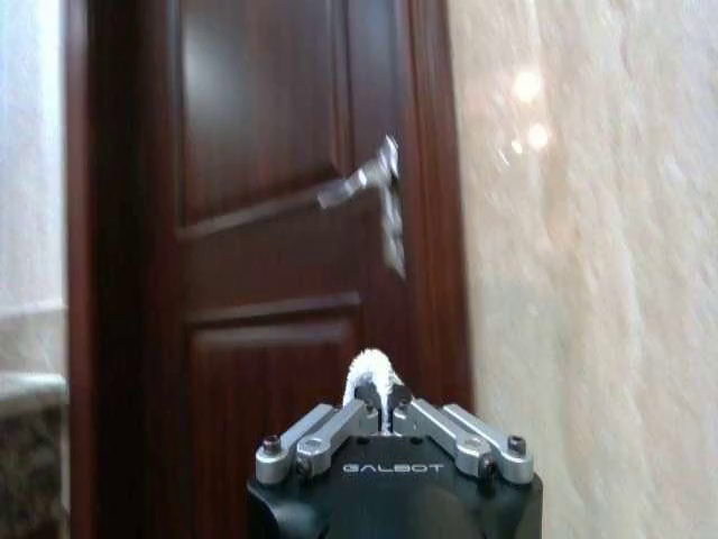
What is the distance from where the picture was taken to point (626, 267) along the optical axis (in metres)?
0.315

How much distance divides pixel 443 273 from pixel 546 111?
15.4 centimetres

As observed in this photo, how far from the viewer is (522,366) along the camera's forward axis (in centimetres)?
35.3

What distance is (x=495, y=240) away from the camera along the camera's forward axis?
372 mm

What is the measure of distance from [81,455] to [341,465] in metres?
0.761

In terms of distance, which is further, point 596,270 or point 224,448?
point 224,448

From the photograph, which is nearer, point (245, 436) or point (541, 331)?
point (541, 331)

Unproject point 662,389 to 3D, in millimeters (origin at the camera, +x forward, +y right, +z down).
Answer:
(299, 249, 73)

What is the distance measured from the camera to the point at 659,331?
302mm

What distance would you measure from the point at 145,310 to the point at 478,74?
70.7 cm

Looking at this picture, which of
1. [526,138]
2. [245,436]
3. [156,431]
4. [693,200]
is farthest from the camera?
[156,431]

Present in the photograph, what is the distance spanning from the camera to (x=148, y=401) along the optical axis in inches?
28.67

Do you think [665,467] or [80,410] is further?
[80,410]

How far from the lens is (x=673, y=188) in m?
0.301

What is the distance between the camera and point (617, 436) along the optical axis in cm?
31.3

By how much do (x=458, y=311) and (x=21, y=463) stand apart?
2.686ft

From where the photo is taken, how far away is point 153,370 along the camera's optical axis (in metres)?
0.730

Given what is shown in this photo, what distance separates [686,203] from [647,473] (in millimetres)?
172

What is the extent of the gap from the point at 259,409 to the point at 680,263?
546mm

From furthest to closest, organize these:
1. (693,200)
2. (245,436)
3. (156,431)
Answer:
(156,431) > (245,436) > (693,200)

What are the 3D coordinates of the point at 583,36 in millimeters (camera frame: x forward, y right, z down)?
(338, 207, -168)

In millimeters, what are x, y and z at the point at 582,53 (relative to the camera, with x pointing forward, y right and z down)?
(337, 206, -155)

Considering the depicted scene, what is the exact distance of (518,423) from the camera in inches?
13.85
